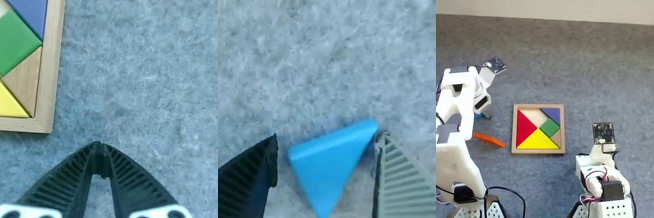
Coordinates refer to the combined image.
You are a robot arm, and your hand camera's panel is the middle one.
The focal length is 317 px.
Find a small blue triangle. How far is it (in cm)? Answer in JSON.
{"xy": [325, 163], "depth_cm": 11.5}
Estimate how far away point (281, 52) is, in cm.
10.9
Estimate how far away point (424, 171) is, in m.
0.097
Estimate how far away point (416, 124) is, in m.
0.117
